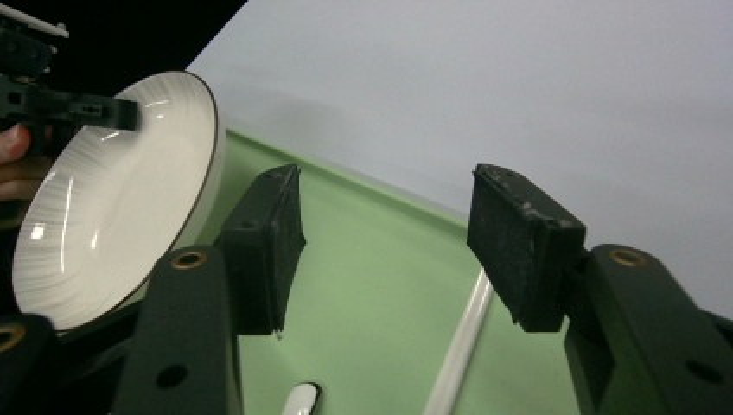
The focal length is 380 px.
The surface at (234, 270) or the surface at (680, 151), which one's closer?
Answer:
surface at (234, 270)
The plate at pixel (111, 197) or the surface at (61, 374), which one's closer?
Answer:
surface at (61, 374)
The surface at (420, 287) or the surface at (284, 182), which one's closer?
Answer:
surface at (284, 182)
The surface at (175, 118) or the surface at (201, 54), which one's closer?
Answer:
surface at (175, 118)
